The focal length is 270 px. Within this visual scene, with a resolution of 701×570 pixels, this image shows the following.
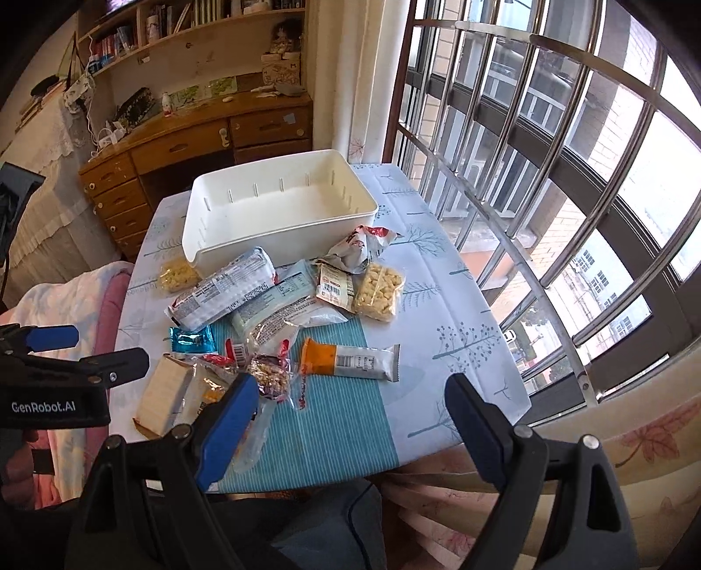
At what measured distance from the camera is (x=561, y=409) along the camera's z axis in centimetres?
35.2

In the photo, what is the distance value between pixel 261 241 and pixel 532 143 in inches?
18.97

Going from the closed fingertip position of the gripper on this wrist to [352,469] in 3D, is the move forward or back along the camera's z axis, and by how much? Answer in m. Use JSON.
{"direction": "forward", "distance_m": 0.152}

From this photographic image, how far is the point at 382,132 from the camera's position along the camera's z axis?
1.867 ft

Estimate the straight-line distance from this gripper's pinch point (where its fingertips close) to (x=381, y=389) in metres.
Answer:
0.229

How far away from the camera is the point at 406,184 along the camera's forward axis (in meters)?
0.611

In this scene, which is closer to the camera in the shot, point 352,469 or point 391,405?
point 352,469

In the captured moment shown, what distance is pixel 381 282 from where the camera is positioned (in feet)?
1.311

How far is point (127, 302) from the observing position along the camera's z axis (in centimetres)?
38.0

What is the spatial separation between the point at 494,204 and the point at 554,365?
1.079 ft

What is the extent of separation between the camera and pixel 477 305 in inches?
16.78

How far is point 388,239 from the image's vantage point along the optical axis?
1.267ft

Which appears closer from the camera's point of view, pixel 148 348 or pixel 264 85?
pixel 148 348

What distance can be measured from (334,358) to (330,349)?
1.4cm

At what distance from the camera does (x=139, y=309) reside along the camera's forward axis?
1.228 feet

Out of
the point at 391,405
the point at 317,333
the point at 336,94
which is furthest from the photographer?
the point at 336,94

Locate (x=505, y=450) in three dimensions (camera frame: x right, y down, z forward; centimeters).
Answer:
(4.9, 4.7, 6.6)

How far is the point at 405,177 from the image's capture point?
630mm

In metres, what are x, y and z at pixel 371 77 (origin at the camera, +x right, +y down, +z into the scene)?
(0.043, -0.478, 0.423)

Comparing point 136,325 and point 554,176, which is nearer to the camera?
point 554,176

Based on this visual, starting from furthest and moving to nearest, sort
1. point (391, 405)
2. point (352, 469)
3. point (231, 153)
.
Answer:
point (231, 153) → point (391, 405) → point (352, 469)

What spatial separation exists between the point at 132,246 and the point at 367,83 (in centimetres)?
145.8

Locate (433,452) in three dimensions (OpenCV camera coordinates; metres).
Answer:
(0.105, 0.193, 0.295)

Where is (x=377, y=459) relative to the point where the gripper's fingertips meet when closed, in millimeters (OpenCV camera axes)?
(31, 157, 160)

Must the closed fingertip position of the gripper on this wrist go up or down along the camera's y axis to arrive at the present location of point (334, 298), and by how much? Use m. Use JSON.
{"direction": "up", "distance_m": 0.041}

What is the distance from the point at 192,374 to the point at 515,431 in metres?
0.384

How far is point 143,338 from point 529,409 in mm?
633
